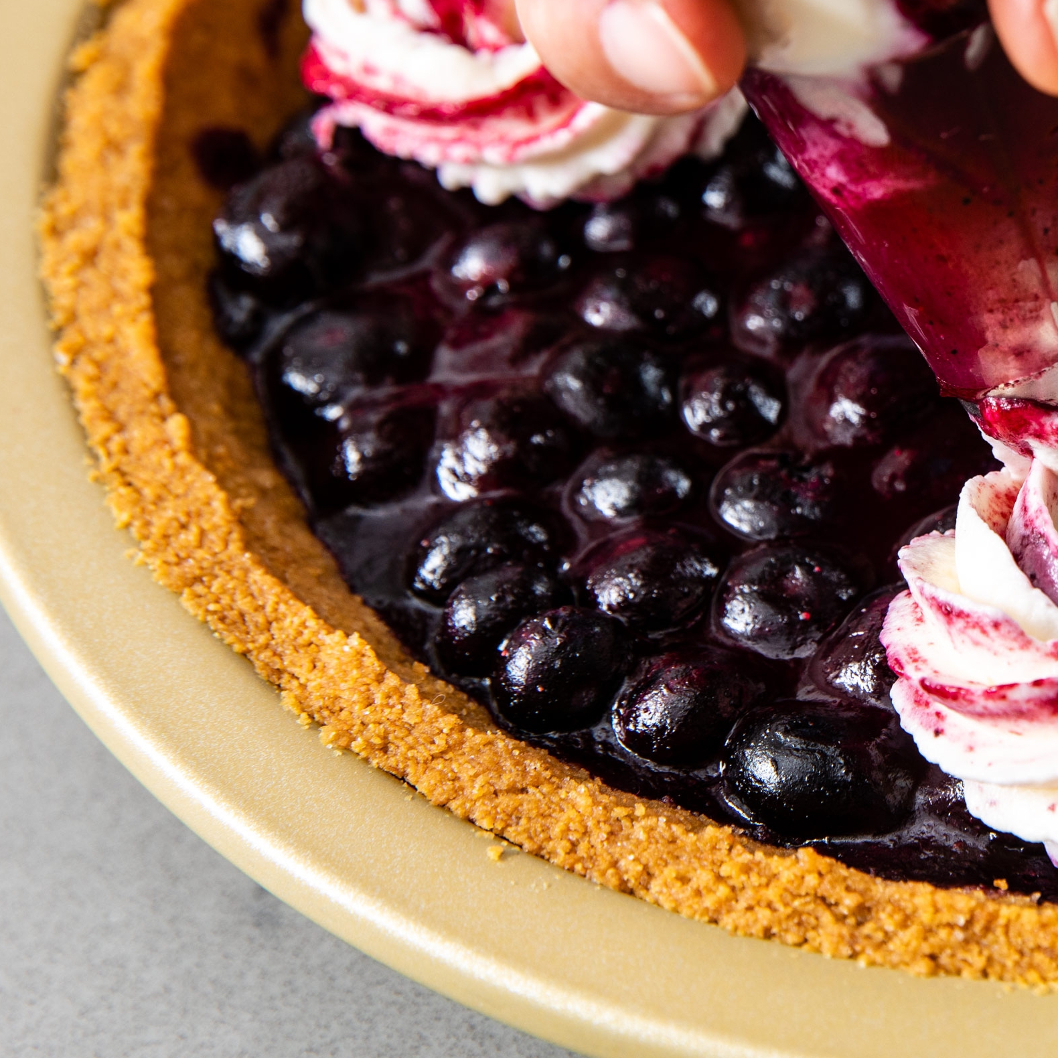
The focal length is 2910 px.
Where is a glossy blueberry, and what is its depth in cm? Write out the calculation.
Pixel: (820, 770)
Edges: (722, 765), (917, 775)
Apparent size = sqrt((917 - 722)**2 + (775 - 765)**2) = 195 px
Real size ~ 1.7 cm
Distance from the camera = focal length * real size / apparent size = 2910 * 1.7 / 195 = 25.4 cm
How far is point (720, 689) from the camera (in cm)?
25.4
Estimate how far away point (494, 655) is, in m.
0.26
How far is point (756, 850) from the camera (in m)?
0.24
